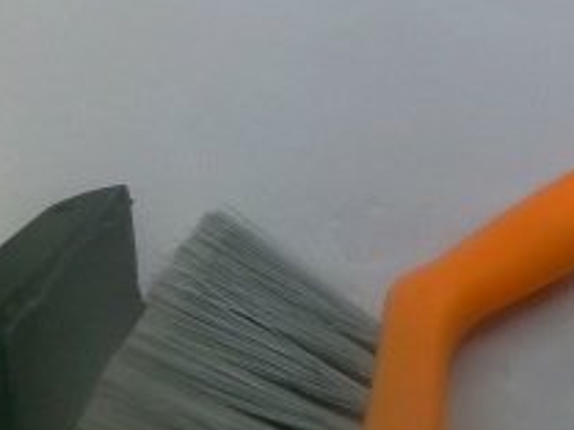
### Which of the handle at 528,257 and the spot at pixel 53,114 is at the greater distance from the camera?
the spot at pixel 53,114

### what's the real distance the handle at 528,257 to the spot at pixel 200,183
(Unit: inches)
around 4.1 inches

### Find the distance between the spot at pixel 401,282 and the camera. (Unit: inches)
around 6.1 inches

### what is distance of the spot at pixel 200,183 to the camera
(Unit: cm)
around 19.9 centimeters

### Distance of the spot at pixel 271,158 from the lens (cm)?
around 20.4 centimeters

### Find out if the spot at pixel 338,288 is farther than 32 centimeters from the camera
no

